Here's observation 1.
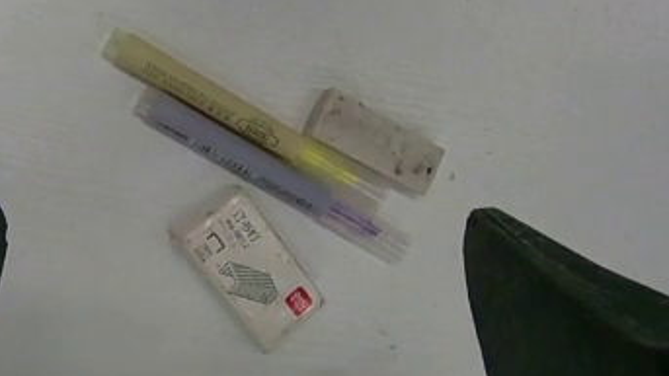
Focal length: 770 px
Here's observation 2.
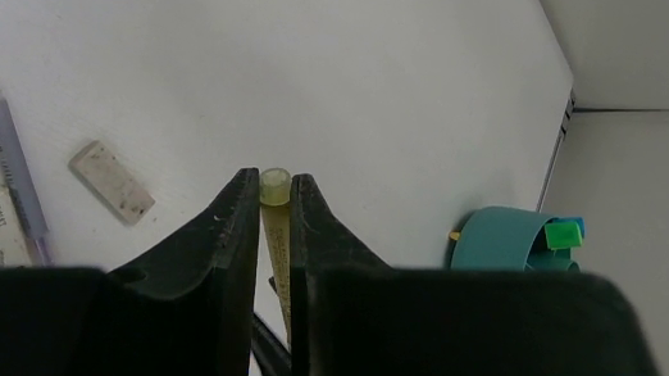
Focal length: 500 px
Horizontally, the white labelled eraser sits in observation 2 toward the left.
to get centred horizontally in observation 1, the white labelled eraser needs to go right.
